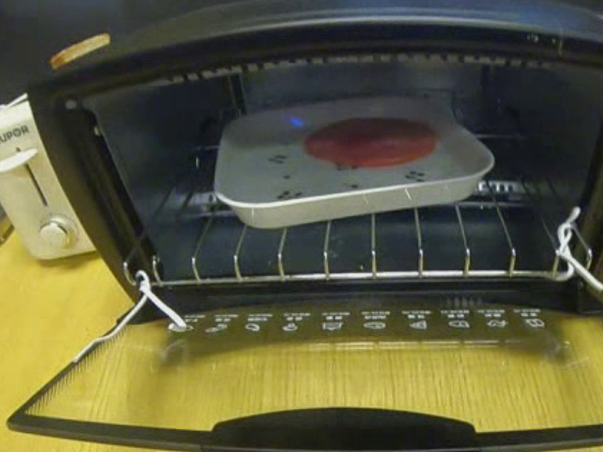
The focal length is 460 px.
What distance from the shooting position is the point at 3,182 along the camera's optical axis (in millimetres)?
271

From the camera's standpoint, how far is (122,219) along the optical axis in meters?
0.213

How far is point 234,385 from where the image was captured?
0.231 metres

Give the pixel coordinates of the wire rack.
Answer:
(361, 249)

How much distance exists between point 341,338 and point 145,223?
126 millimetres

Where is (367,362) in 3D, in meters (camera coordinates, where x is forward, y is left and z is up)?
(0.231, -0.034, -0.082)

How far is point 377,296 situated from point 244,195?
96mm

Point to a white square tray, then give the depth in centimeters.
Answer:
(301, 186), 25.3 centimeters

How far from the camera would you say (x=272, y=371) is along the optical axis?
235 millimetres

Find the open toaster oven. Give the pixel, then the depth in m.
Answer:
[387,153], 0.274 m

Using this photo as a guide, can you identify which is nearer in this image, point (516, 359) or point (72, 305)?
point (516, 359)

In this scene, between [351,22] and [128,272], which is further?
[128,272]

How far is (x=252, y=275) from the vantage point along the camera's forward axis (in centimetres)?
24.0

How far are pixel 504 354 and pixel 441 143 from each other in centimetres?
15.1

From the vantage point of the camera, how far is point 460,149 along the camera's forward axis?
26.7 cm

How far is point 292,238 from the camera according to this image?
25.4 cm

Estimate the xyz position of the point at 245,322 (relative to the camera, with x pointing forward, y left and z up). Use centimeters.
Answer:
(25.1, 3.2, -6.0)

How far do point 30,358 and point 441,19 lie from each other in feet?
1.071

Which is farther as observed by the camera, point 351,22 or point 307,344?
point 307,344

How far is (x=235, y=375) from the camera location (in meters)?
0.236
